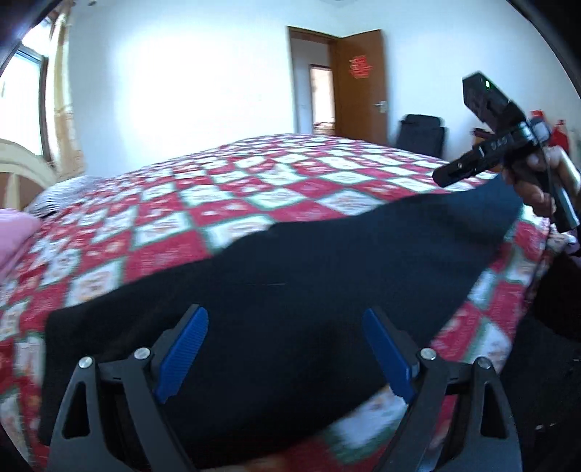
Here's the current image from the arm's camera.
Prompt: Where along the depth axis is the spot at 180,232, counting from the camera?
Response: 26.6 cm

Prompt: Estimate the true distance between the spot at 219,177 and the spot at 337,405.
Response: 55.0 cm

Prompt: How far does the camera sit from the spot at 189,138?
Response: 196.2 cm

Prompt: the spot at 337,405 vs the spot at 411,385, which is further away
Response: the spot at 337,405

Prompt: How far does the camera sit from the spot at 293,272?
Response: 17.3 cm

